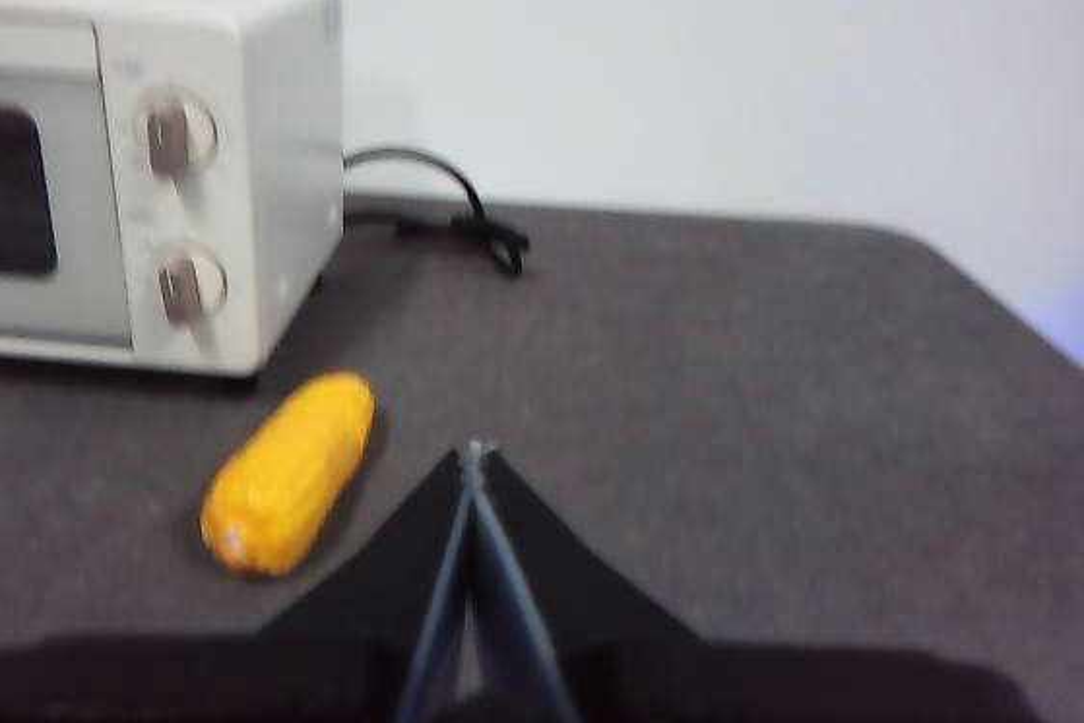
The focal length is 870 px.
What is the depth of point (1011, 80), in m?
0.77
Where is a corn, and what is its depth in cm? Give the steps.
Location: (272, 497)
Edge pixels: (245, 444), (336, 496)
Size in pixels = √((336 − 245)² + (496 − 444)²) = 105 px
Real size ≈ 4.4 cm
Distance = focal length × real size / size in pixels = 870 × 4.4 / 105 = 36.5 cm
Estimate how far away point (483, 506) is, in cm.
10.9
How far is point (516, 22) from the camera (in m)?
0.76
